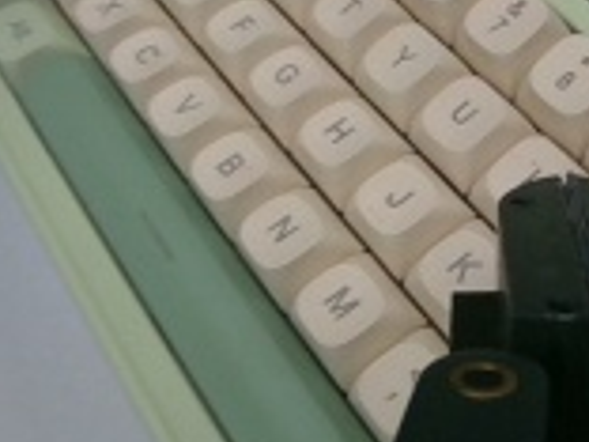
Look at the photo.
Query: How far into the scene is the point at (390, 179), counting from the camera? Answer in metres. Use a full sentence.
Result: The point at (390, 179) appears at a camera distance of 0.15 metres.
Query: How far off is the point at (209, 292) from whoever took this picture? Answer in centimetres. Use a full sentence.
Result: Seen from the camera, the point at (209, 292) lies at a depth of 15 centimetres.
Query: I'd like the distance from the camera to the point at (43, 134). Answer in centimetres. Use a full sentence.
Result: The point at (43, 134) has a depth from the camera of 19 centimetres.
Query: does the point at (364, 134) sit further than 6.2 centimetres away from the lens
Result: Yes.
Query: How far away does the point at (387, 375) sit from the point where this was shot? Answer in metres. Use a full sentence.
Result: The depth of the point at (387, 375) is 0.13 metres.
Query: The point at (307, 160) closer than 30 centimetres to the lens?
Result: Yes.
